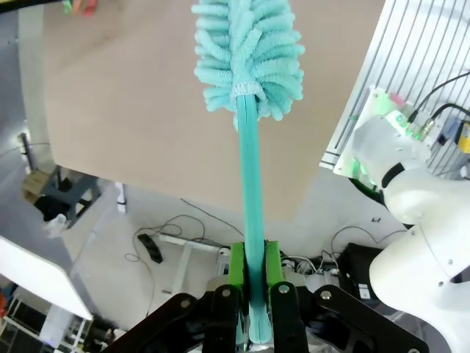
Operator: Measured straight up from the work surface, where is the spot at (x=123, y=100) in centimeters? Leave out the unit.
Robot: 0.0
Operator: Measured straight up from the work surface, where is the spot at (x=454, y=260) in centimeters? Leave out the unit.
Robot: 25.1
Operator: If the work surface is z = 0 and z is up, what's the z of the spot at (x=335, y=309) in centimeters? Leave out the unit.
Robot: 38.2
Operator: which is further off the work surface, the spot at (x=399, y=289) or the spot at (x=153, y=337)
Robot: spot at (x=153, y=337)
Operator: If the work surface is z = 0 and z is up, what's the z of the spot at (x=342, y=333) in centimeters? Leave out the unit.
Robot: 39.0
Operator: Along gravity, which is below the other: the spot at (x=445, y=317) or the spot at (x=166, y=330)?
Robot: spot at (x=445, y=317)
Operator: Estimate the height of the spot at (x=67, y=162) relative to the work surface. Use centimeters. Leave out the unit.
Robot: 0.0
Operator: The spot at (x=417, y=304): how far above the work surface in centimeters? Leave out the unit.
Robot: 27.4
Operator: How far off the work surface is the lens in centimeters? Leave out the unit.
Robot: 42.8
